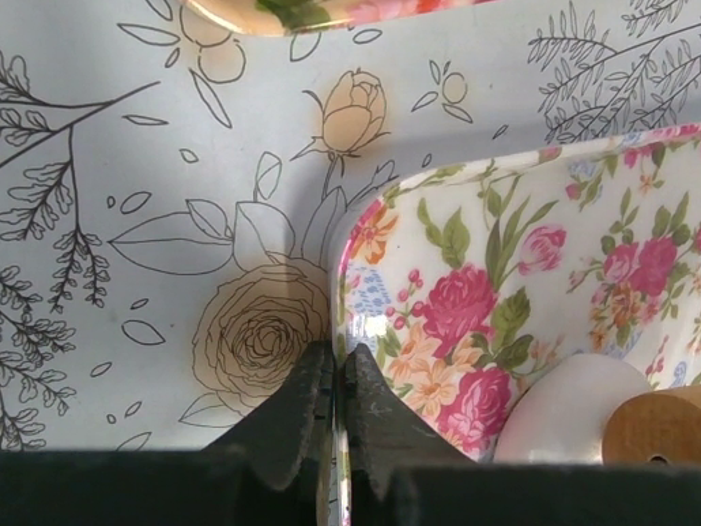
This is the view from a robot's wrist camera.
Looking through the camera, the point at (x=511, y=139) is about 16.2 centimeters away.
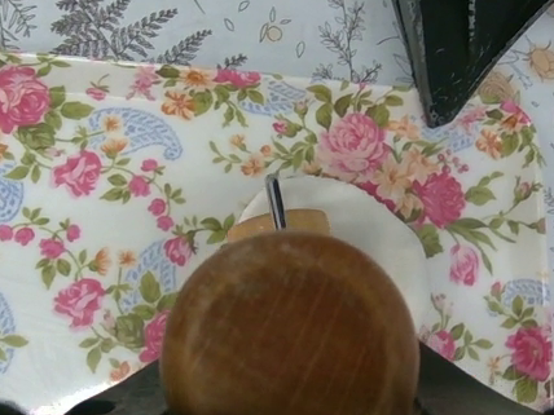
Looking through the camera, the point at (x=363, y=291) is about 7.7 centimeters away.
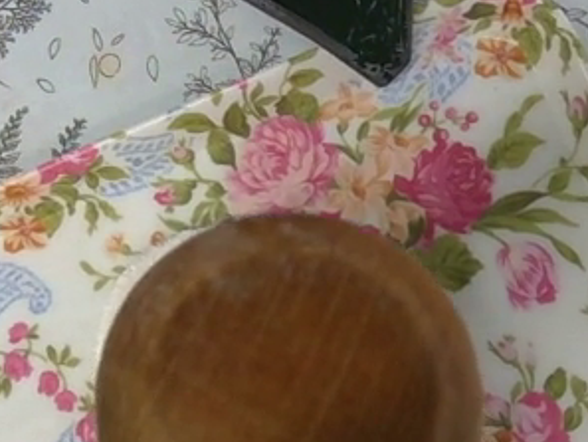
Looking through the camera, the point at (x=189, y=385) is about 7.5 centimeters away.
